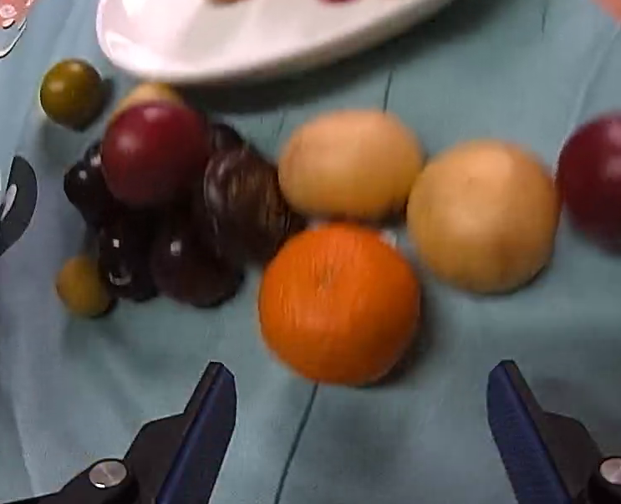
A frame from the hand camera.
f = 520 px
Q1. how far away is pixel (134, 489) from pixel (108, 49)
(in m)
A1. 0.225 metres

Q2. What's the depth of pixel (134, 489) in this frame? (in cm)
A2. 7.4 centimetres

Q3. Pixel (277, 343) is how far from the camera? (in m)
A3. 0.141 metres

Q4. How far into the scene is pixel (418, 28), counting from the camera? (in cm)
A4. 19.7 centimetres

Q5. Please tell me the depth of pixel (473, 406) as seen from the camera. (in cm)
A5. 13.9 centimetres

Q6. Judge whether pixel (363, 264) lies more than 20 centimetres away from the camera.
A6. no

